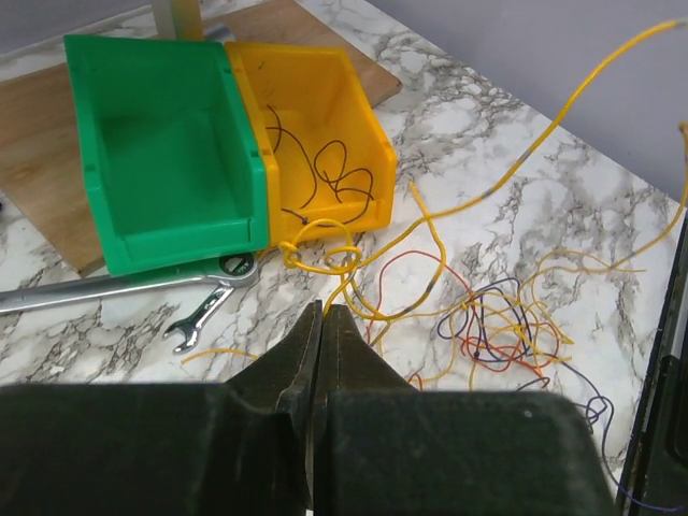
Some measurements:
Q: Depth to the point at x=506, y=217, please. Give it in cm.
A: Approx. 49cm.
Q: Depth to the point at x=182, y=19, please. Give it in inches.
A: Approx. 14in.
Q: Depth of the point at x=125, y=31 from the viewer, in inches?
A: Approx. 19in.
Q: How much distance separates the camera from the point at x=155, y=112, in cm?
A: Approx. 39cm.
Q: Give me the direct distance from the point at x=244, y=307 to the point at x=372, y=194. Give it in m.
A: Approx. 0.16m.
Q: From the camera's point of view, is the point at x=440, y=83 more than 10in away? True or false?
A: True.
